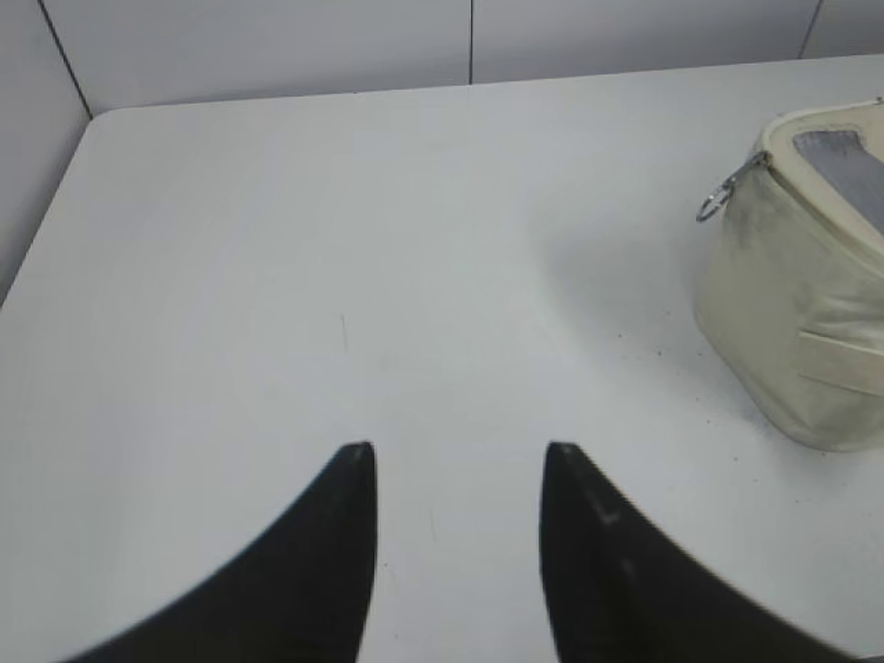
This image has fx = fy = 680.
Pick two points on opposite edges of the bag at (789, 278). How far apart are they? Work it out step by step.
Physical size ≈ 18.7 cm
Edges: (789, 113), (789, 437)
Size in the image = 437 - 113 = 324 px
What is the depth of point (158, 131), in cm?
64.0
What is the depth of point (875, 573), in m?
0.352
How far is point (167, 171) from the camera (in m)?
0.596
